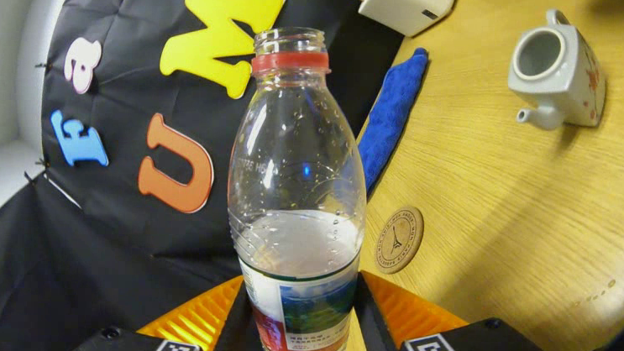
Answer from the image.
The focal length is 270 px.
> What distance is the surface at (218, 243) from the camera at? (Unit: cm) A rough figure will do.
76 cm
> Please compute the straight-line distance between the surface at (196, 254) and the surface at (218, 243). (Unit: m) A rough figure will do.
0.11 m
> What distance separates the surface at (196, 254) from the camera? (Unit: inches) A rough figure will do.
31 in
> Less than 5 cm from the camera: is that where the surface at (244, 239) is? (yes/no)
no
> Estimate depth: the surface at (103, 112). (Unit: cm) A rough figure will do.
67 cm
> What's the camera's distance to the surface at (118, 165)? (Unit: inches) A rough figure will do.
29 in
